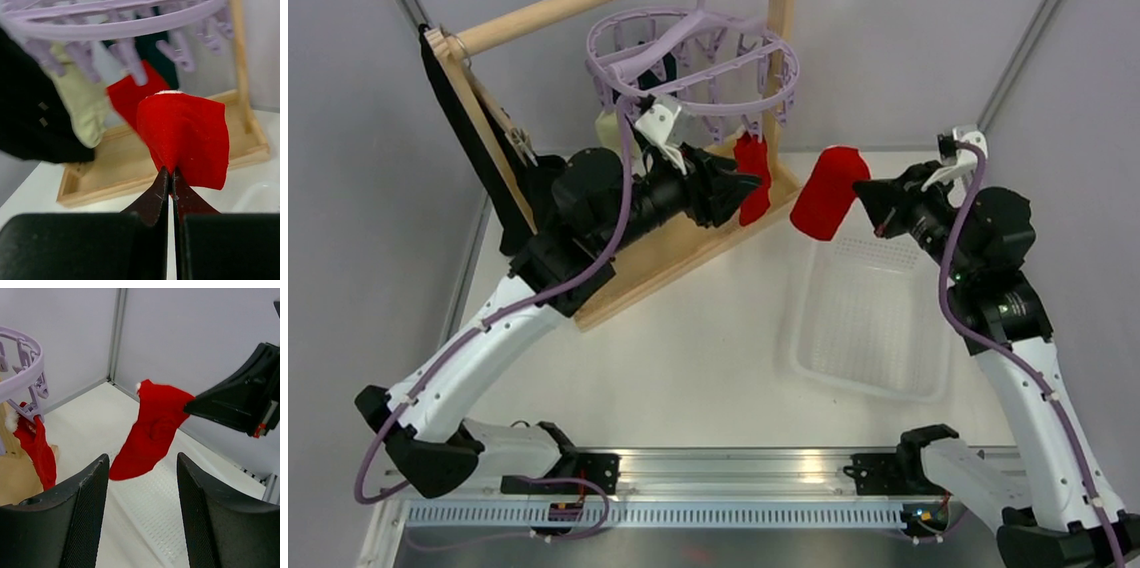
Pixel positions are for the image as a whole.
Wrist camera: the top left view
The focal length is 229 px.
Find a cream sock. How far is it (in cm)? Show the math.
Pixel: (87, 99)
Opposite edges: (62, 101), (102, 82)
Apparent span = √((102 - 62)² + (101 - 82)²) = 44 px
Actual span ≈ 7.1 cm
Depth = focal length · actual span / apparent span = 229 · 7.1 / 44 = 37.0 cm
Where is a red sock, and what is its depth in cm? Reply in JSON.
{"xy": [186, 136], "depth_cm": 15.3}
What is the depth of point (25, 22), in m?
0.27
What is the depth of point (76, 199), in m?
0.61
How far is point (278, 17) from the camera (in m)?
0.48
